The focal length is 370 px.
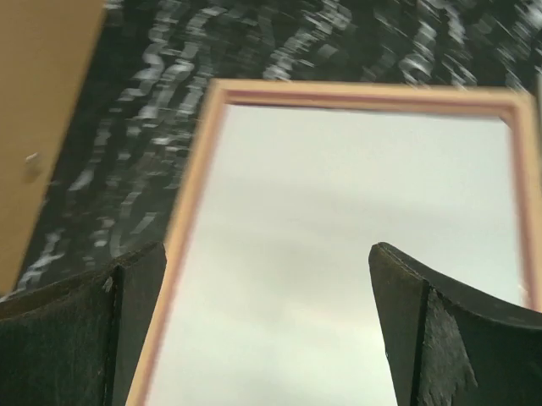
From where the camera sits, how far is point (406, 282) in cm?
10.5

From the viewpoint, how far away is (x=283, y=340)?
0.316 m

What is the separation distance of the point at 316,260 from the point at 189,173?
16.1cm

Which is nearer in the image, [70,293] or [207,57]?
[70,293]

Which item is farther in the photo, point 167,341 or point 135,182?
point 135,182

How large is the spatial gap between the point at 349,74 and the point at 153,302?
0.366 m

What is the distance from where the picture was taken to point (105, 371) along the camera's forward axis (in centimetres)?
10.1

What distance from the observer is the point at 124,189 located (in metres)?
0.406

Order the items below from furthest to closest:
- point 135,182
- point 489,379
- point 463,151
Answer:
point 135,182
point 463,151
point 489,379

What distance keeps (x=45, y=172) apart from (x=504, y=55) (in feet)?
1.743

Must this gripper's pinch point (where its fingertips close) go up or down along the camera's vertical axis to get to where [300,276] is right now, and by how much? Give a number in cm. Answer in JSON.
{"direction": "down", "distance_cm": 4.8}

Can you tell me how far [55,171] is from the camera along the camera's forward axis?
43.1 cm

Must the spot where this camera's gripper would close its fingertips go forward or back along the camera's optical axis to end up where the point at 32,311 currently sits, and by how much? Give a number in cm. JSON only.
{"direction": "back", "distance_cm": 7.0}

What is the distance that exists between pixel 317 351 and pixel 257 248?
108mm

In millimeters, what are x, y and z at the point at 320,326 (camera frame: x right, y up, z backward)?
(43, -107, -316)

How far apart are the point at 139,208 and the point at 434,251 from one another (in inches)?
11.70

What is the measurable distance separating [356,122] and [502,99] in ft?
0.480

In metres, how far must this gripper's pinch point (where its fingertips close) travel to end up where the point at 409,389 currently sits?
0.071

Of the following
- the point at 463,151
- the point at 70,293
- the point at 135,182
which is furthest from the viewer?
the point at 135,182

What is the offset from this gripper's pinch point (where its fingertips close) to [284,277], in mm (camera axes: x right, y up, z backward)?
(15, -50, -190)

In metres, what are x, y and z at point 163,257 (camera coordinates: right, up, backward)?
(-0.045, -0.023, -0.154)

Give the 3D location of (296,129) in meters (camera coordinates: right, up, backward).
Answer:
(0.028, 0.080, -0.401)

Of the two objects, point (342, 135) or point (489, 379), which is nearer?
point (489, 379)

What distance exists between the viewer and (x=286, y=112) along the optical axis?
1.350 ft

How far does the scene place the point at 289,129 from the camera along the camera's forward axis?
40.3cm

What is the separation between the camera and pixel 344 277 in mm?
330

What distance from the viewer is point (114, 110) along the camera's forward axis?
456 millimetres
